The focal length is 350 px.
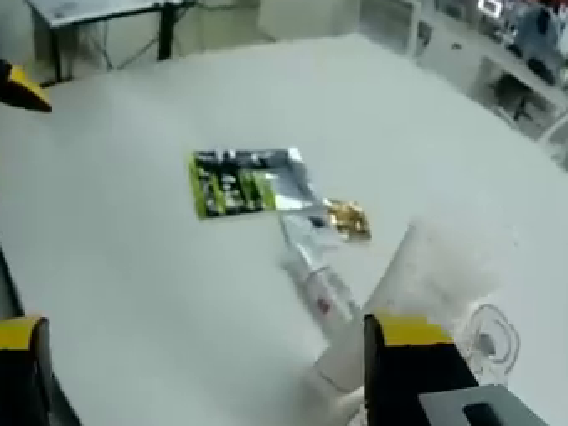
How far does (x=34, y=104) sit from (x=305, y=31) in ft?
9.06

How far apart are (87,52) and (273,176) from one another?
1686 millimetres

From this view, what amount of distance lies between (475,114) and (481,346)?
0.92m

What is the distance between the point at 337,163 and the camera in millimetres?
525

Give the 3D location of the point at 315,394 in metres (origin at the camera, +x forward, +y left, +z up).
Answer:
(0.282, -0.035, -0.158)

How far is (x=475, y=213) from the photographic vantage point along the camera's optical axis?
53.6 centimetres

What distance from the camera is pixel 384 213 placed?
18.63 inches

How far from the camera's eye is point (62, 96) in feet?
1.56

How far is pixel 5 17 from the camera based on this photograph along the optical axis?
3.762ft

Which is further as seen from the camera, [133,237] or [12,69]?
[133,237]

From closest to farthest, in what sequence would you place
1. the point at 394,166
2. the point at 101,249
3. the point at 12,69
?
the point at 12,69, the point at 101,249, the point at 394,166

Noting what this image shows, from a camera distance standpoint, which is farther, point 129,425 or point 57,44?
point 57,44

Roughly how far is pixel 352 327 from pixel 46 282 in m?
0.27

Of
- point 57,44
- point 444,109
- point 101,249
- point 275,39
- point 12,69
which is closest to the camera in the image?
point 12,69

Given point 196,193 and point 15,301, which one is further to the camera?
point 196,193

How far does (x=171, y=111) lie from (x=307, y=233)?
29.0cm

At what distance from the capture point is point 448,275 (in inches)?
6.70

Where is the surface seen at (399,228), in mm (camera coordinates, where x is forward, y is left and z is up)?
(460, -156, -24)

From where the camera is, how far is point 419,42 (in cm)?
210.3

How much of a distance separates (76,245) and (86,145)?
0.17 metres

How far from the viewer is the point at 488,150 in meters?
0.74

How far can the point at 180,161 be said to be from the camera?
17.32 inches

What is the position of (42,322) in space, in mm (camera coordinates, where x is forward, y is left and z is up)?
(93, 76, -39)
